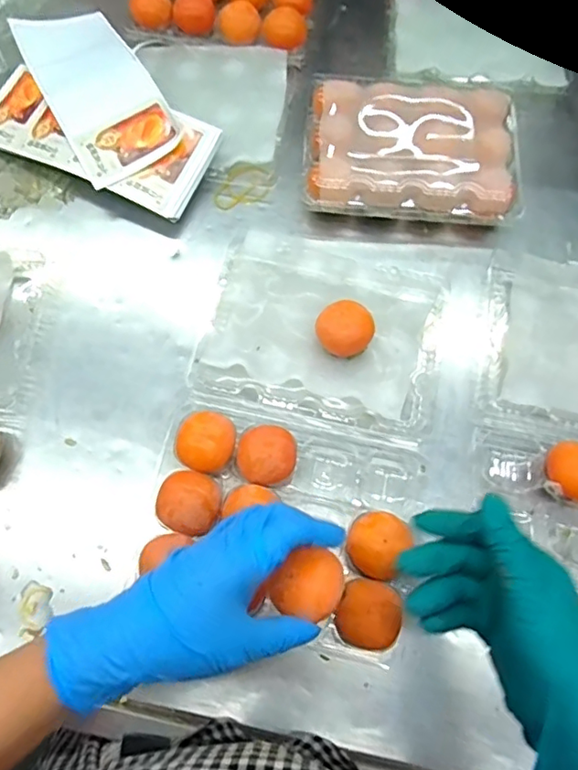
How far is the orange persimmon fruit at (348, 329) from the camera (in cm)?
51.7
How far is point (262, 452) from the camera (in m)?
0.447
